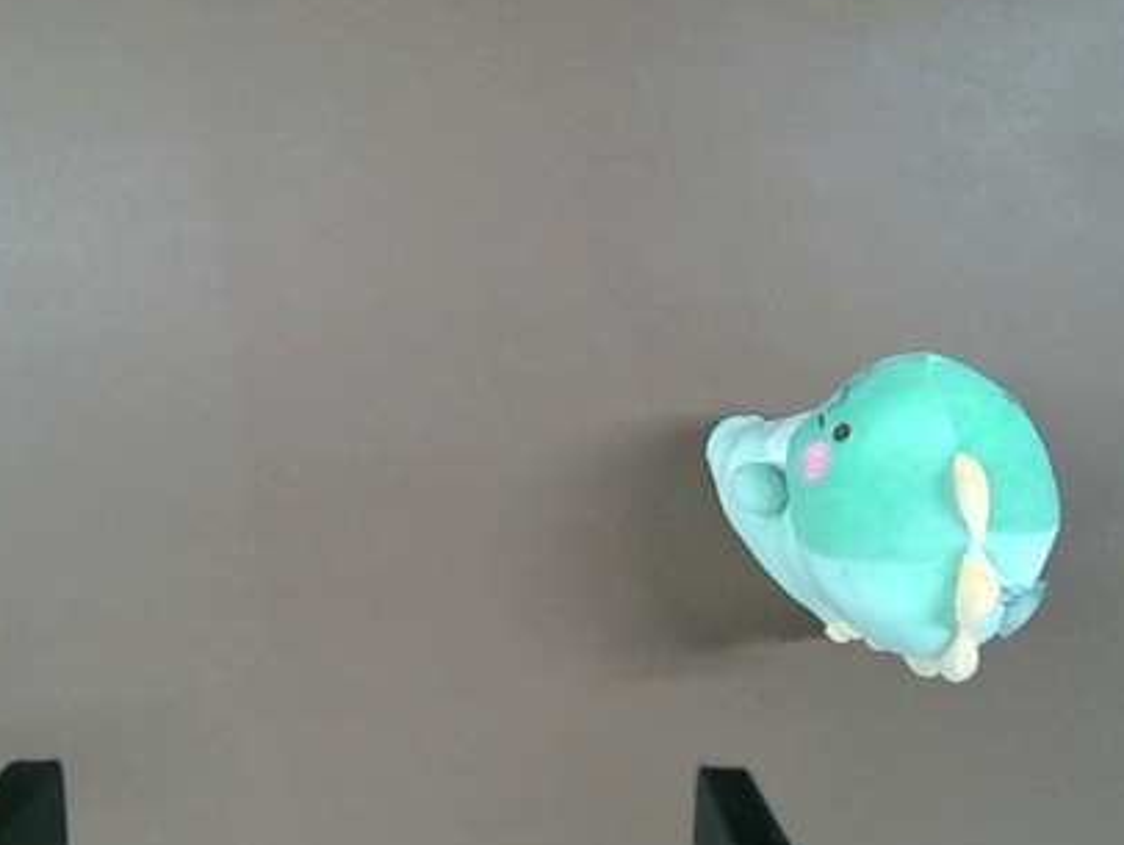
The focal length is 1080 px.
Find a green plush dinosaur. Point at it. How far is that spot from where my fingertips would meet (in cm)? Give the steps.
Where the fingertips would meet: at (390, 793), depth ≈ 16.4 cm
Green plush dinosaur: at (901, 508), depth ≈ 41.8 cm
Ahead = object depth − fingertip depth = 41.8 − 16.4 = 25.4 cm
Right of the fingertips ≈ 18.3 cm
Down from the fingertips ≈ -1.9 cm
Total distance = √(ahead² + right² + down²) = √(25.4² + 18.3² + (-1.9)²) = 31.4 cm
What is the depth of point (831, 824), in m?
0.604
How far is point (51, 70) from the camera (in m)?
0.581
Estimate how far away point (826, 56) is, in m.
0.571
